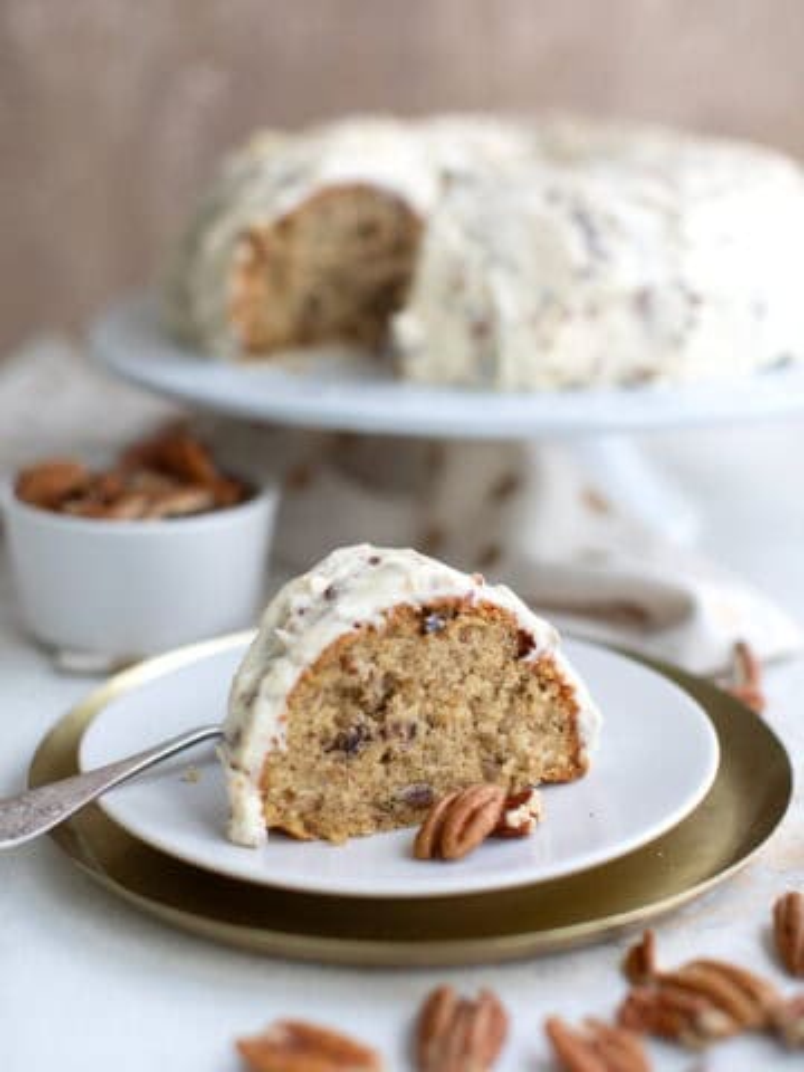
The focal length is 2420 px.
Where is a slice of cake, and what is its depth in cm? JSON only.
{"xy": [396, 697], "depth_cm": 69.4}
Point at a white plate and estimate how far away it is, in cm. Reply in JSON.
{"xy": [383, 867], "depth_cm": 65.7}
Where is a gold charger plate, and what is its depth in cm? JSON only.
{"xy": [438, 919], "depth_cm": 64.7}
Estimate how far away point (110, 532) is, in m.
0.867
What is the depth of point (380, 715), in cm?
69.5
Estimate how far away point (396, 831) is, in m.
0.687
